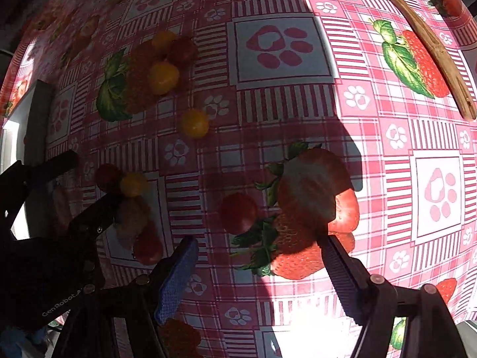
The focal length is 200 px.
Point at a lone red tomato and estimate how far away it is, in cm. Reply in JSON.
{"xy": [238, 213], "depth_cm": 11.2}
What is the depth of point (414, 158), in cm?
11.8
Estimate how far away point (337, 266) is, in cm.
8.4
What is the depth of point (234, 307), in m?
0.127
